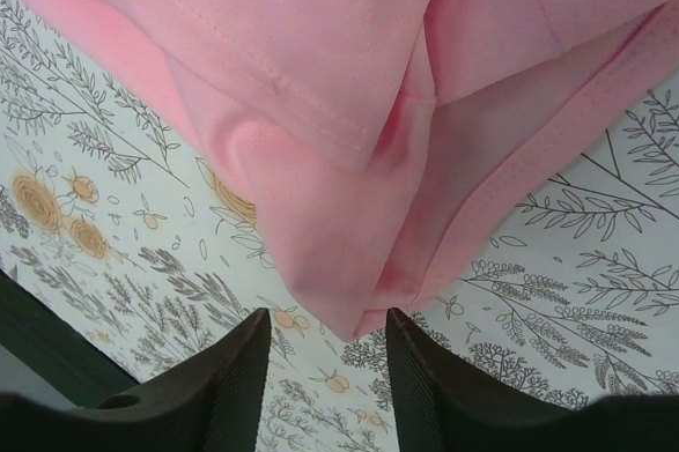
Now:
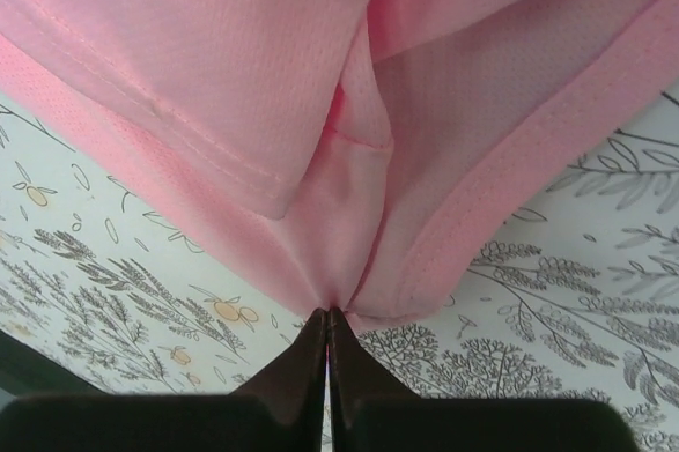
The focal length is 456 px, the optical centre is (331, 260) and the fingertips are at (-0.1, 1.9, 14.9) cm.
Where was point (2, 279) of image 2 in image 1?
[100, 290]
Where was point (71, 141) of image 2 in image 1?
[189, 179]
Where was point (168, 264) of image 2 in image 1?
[242, 278]
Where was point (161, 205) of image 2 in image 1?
[248, 227]
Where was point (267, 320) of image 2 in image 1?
[316, 327]
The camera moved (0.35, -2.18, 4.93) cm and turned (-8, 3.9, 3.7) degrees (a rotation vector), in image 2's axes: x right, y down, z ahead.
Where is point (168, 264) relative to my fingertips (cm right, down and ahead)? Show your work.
Same point in image 1: (242, 278)
Lens distortion: small
Corrected for the turn = (242, 278) rotated by (8, -3.9, -3.7) degrees = (208, 221)
Parallax in y = 221 − 264 = -43 px
Pixels from centre = 221 − 260 = -39 px
Depth = (focal length × move down − pixels from centre × move ahead) / parallax = (456 × (-2.18) − (-39) × 4.93) / (-43) = (-994.08 − (-192.27)) / (-43) = -801.81 / (-43) = 18.6 cm
Right of the camera = (x − centre x) × depth / focal length = (168 − 331) × 18.6 / 456 = -6.6 cm
Down from the camera = (y − centre y) × depth / focal length = (264 − 260) × 18.6 / 456 = 0.2 cm
Offset = (right, down, depth) − fingertips = (-6.6, 0.2, 18.6) − (-0.1, 1.9, 14.9) = (-6.5, -1.7, 3.7) cm
Between the fingers? no
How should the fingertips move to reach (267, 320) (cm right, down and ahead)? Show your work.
Same point in image 1: (316, 327)
Lens distortion: small
Corrected for the turn = (316, 327) rotated by (8, -3.9, -3.7) degrees = (287, 265)
Parallax in y = 265 − 320 = -55 px
Pixels from centre = 265 − 260 = 5 px
Depth = (focal length × move down − pixels from centre × move ahead) / parallax = (456 × (-2.18) − 5 × 4.93) / (-55) = (-994.08 − 24.65) / (-55) = -1018.73 / (-55) = 18.5 cm
Right of the camera = (x − centre x) × depth / focal length = (267 − 331) × 18.5 / 456 = -2.6 cm
Down from the camera = (y − centre y) × depth / focal length = (320 − 260) × 18.5 / 456 = 2.4 cm
Offset = (right, down, depth) − fingertips = (-2.6, 2.4, 18.5) − (-0.1, 1.9, 14.9) = (-2.5, 0.5, 3.6) cm
Between the fingers? no
